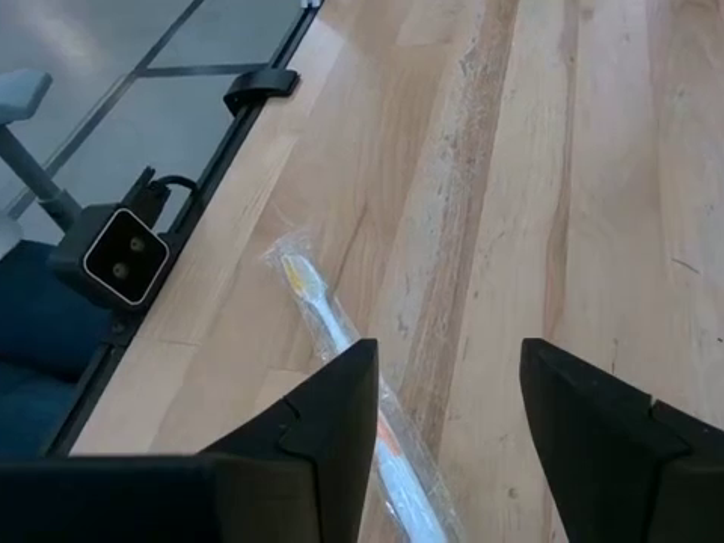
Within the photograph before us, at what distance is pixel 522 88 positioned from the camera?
32.3 centimetres

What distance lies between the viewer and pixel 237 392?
24.8 centimetres

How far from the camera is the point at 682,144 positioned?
26.3 cm

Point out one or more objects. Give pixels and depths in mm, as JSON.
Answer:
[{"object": "wrapped toothbrush", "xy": [328, 319], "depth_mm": 253}]

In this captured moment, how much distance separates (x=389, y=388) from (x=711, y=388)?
137 millimetres

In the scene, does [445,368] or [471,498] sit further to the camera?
[445,368]

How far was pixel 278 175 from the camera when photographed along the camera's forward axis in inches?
13.11

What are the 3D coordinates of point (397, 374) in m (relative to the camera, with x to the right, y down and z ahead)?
(0.017, 0.049, 0.230)

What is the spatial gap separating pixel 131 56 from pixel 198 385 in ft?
7.317

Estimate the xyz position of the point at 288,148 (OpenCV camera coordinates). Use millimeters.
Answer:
(-50, -86, 347)

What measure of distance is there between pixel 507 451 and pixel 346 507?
143 mm

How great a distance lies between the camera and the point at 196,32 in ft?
6.821

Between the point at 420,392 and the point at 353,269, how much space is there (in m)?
0.082

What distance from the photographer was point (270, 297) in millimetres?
276

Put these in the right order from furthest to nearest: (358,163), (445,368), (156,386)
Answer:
(358,163) > (156,386) > (445,368)

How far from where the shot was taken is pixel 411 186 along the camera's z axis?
0.297 meters

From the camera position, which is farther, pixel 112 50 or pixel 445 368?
pixel 112 50

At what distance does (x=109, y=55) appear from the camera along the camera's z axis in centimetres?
212.1
